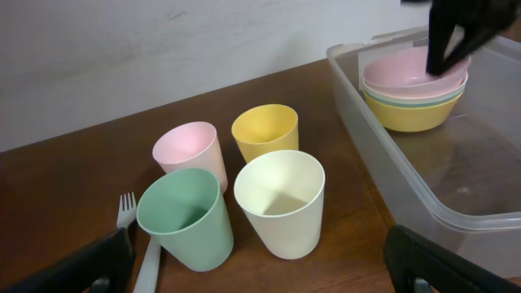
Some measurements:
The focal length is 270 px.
### If the green cup near (183, 219) tows the yellow cup near (264, 129) behind it, which way is the pair heading in the image, right or left?
left

### To slide the green cup near (183, 219) away from the yellow cup near (264, 129), which way should I push it, left or right, from the camera's view?
left

### To get the pink cup near (187, 149) closer to the gripper, should someone slide it left or right in the camera image?
right

### Discarding the one that sits higher in the picture, which of the pink cup near (187, 149) or the green cup near (183, 219) is kept?
the green cup

